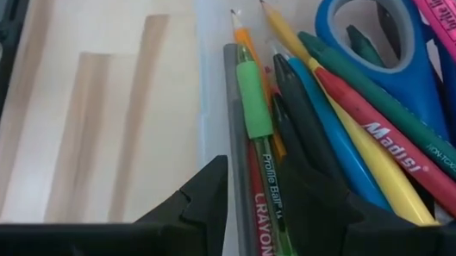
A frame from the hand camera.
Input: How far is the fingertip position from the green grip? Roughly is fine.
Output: approx. 3cm
